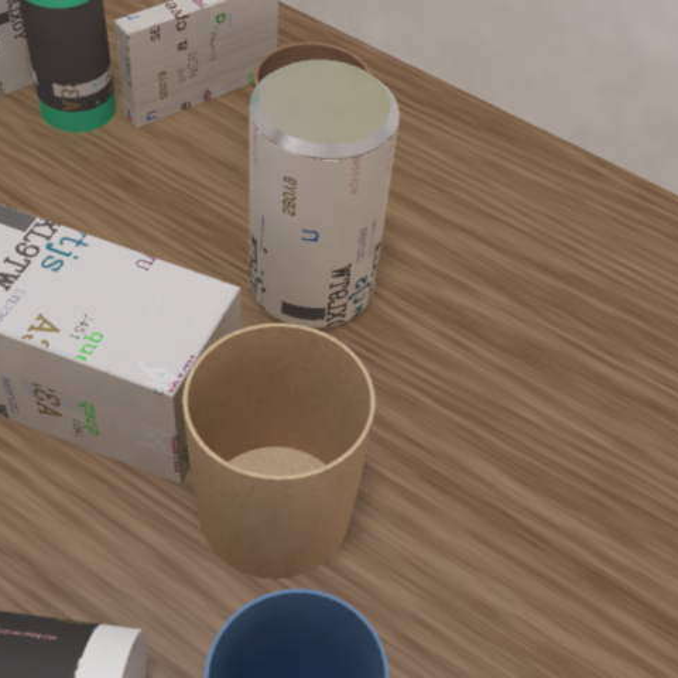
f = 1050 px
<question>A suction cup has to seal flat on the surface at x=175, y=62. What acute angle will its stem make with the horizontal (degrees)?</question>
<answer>~0°</answer>
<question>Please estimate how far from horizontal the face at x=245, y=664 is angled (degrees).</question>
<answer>~89°</answer>
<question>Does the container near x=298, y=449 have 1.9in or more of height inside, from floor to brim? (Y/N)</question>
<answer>Y</answer>
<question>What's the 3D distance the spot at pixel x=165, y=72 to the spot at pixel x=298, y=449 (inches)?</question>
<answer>~9.8in</answer>
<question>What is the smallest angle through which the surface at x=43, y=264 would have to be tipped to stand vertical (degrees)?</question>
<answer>~90°</answer>
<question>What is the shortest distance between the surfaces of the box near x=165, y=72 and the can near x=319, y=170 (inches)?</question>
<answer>~4.8in</answer>
